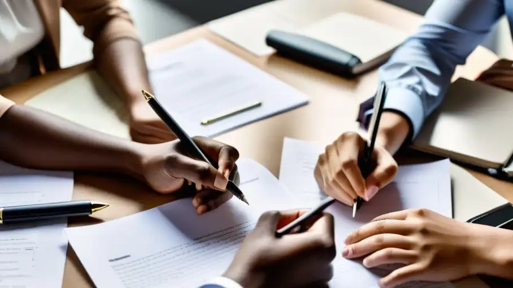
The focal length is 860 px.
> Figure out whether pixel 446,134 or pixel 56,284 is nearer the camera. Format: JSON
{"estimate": "pixel 56,284"}
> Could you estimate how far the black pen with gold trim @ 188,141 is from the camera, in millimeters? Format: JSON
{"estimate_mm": 869}
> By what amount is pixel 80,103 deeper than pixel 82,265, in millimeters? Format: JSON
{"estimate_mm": 228}
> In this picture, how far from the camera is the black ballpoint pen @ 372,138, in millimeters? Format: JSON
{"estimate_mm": 895}
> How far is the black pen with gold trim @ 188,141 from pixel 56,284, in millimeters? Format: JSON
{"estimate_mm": 199}
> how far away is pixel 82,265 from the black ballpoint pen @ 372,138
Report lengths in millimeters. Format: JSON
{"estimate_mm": 323}
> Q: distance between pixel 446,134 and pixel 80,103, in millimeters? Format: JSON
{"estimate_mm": 432}
